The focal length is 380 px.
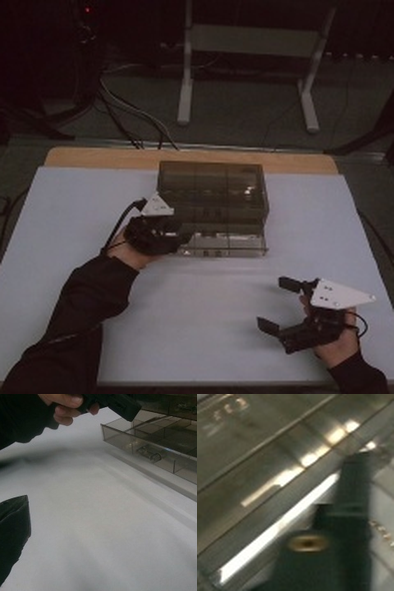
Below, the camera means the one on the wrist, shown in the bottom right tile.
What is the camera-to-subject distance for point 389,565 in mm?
176

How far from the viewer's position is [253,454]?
12.2 cm

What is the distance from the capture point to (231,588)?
0.172 metres

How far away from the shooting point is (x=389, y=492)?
196mm

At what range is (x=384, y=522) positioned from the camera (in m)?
0.187

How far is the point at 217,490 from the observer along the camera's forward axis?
4.73 inches

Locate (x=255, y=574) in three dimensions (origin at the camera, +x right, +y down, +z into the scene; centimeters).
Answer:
(-1.6, 3.5, 17.3)

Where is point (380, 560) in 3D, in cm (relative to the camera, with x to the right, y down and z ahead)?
(4.1, 3.2, 17.8)

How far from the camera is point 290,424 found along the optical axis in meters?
0.125

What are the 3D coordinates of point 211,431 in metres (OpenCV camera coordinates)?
(-0.021, -0.016, 0.103)

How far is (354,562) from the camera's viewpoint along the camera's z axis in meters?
0.078

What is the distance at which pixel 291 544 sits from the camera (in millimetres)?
74
